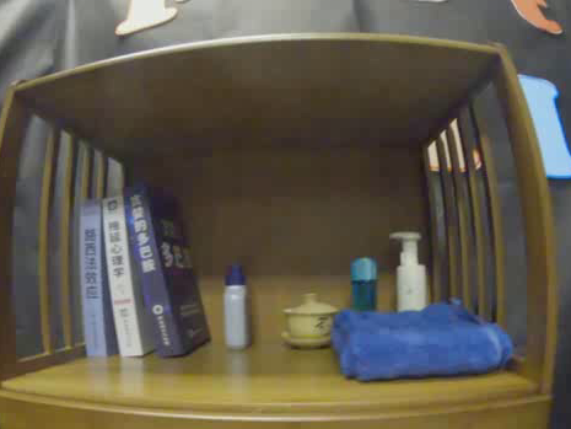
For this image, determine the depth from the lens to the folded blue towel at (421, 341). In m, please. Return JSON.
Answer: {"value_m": 0.348}
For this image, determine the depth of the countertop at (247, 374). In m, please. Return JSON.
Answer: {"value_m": 0.389}
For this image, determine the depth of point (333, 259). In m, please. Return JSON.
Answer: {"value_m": 0.667}
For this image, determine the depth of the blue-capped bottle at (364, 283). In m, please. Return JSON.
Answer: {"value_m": 0.558}
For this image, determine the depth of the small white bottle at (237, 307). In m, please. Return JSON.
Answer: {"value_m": 0.559}
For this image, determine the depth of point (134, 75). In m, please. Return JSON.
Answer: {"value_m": 0.397}
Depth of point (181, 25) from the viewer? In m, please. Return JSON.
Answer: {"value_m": 0.864}
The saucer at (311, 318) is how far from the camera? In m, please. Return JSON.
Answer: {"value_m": 0.534}
